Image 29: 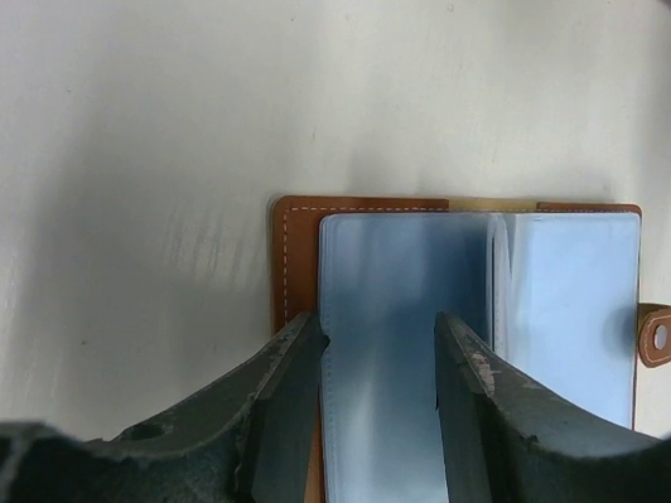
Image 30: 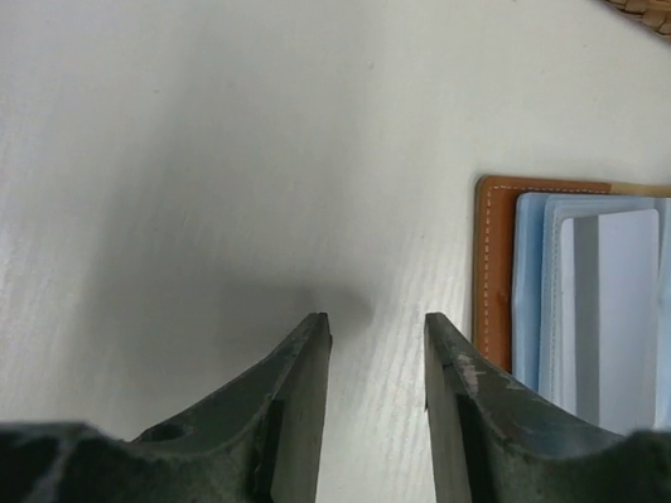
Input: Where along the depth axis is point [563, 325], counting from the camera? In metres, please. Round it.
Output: 0.18 m.
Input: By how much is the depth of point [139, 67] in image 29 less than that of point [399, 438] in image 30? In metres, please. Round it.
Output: 0.04 m.
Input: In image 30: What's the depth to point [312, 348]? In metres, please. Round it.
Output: 0.12 m.
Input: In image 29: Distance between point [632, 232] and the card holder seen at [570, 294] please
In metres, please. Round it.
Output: 0.04 m.
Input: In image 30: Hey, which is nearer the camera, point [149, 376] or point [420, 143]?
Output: Point [149, 376].
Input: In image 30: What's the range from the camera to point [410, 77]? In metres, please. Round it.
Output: 0.16 m.
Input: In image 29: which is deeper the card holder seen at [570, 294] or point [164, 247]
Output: The card holder seen at [570, 294].
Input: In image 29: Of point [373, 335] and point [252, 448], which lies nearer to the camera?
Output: Point [252, 448].
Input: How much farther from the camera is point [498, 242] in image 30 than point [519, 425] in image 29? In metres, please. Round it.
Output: 0.10 m.
